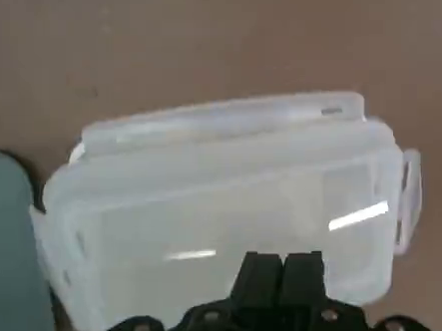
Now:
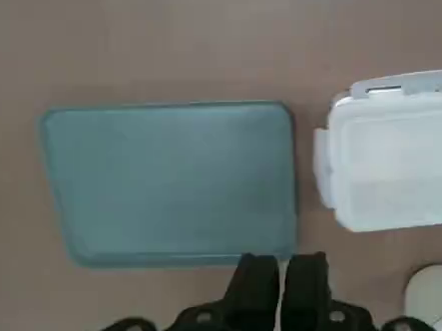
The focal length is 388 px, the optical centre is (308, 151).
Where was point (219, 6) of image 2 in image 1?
out of view
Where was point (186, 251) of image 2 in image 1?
out of view
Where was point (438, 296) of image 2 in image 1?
out of view
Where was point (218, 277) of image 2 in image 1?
out of view
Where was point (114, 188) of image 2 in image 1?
out of view
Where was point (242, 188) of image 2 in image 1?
out of view
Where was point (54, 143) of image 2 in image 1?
out of view
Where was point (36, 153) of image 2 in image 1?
out of view
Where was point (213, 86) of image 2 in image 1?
out of view
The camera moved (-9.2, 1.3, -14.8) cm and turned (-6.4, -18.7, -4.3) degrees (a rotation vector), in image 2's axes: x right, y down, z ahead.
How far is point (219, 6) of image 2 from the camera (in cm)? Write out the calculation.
In image 1: out of view, so can't triangulate
Depth ≈ 49.2 cm
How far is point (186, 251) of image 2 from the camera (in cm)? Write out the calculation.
In image 1: out of view, so can't triangulate
Depth ≈ 57.9 cm
